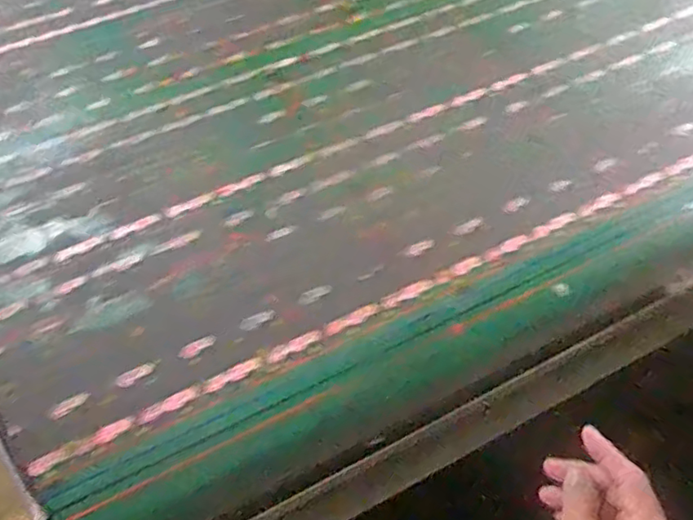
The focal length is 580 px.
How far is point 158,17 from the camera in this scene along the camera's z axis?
1051mm

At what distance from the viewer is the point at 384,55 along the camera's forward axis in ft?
3.226

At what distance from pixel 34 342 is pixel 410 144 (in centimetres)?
57.1

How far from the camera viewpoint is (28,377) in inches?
26.43

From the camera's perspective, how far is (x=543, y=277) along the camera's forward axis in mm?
746

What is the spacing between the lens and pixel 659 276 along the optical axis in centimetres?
74.3

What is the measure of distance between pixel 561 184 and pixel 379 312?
0.328 m

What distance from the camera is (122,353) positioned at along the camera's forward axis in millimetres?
686

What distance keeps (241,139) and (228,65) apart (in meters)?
0.169

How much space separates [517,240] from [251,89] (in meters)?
0.480

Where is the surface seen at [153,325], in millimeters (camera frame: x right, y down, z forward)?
(-237, 80, 709)

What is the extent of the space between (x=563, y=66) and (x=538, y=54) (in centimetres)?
4.7

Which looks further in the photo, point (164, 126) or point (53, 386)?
point (164, 126)

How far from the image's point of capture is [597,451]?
45.3 centimetres

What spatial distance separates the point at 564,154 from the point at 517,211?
13.7cm

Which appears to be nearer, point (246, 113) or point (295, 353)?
point (295, 353)

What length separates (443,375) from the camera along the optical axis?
69.1cm

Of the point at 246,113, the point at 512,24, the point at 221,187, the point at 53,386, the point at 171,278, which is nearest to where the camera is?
the point at 53,386

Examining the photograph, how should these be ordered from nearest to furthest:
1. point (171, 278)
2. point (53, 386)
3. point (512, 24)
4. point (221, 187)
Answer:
point (53, 386)
point (171, 278)
point (221, 187)
point (512, 24)

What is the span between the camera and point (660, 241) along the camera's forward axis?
774 mm

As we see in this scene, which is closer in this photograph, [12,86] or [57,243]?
[57,243]

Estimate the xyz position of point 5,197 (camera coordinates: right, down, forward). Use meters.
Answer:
(-0.493, -0.091, 0.824)

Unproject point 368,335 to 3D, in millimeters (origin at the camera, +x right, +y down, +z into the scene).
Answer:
(26, 90, 699)
